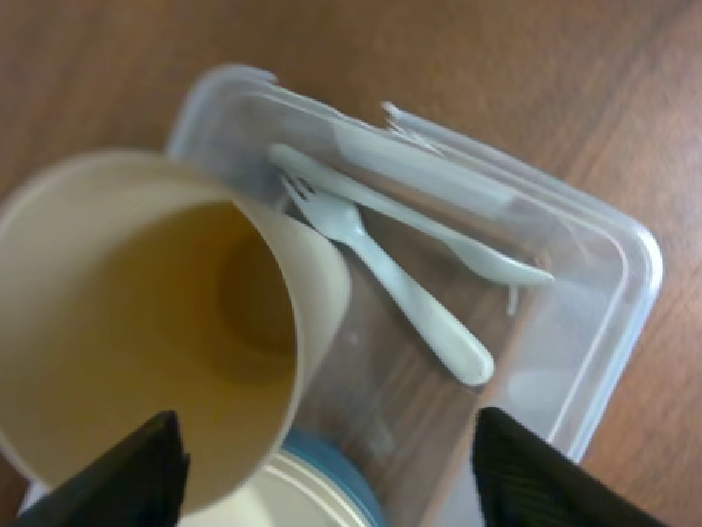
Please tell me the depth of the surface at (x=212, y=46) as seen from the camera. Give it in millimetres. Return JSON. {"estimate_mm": 293}
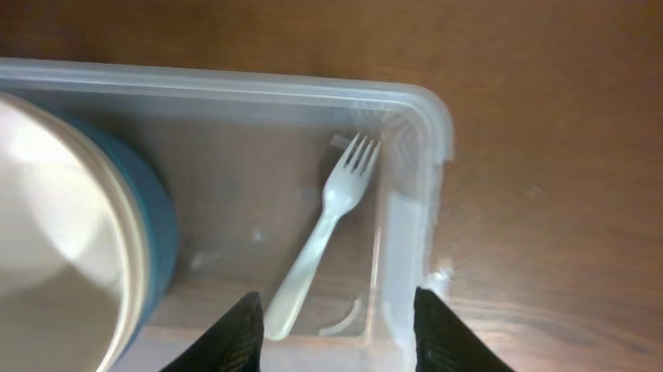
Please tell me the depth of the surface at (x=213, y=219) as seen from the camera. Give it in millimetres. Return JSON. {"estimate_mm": 243}
